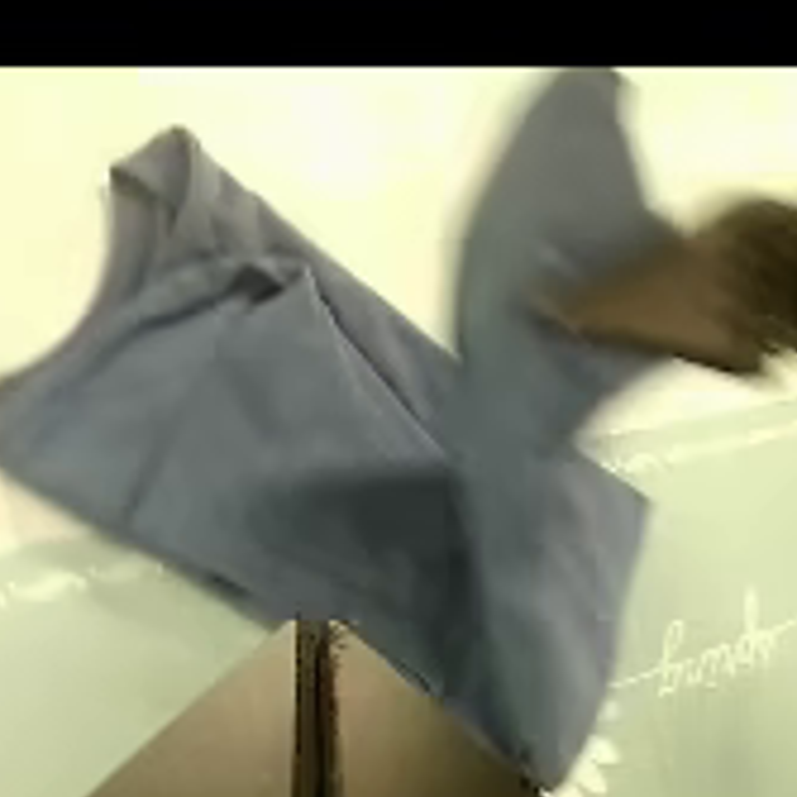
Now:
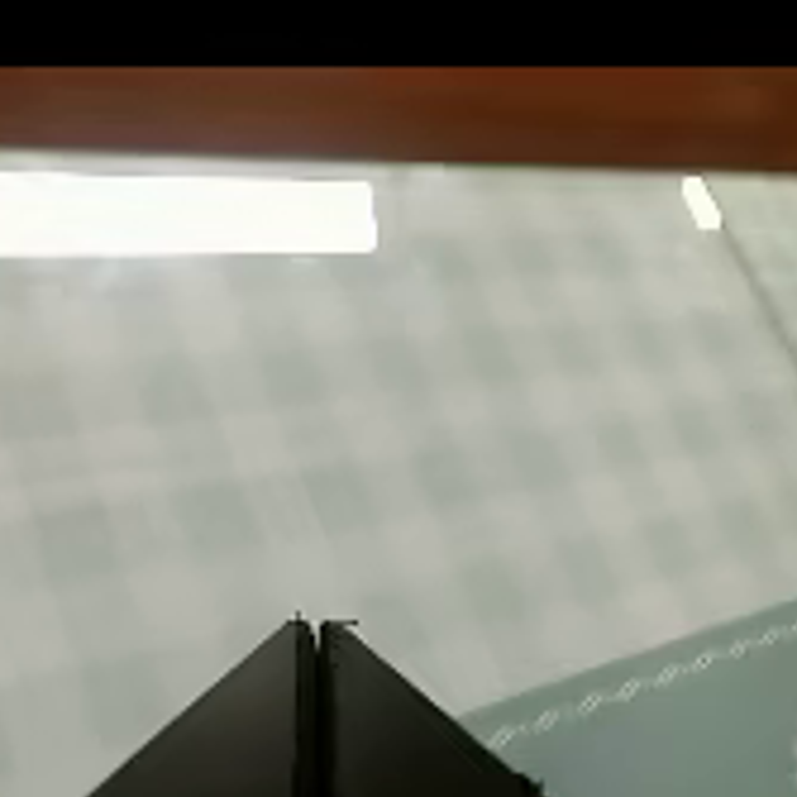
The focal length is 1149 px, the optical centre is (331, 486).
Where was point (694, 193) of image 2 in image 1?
out of view
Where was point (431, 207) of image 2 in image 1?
out of view
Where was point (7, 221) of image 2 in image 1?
out of view
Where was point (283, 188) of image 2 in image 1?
out of view
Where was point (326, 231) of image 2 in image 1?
out of view
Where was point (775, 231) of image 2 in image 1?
out of view
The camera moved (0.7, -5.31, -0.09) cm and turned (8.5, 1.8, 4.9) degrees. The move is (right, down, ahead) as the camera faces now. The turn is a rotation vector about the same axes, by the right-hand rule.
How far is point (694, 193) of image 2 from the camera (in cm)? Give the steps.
Match in image 1: out of view, so can't triangulate
Depth: about 93.7 cm
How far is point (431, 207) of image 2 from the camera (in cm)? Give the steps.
Match in image 1: out of view, so can't triangulate
Depth: about 77.0 cm
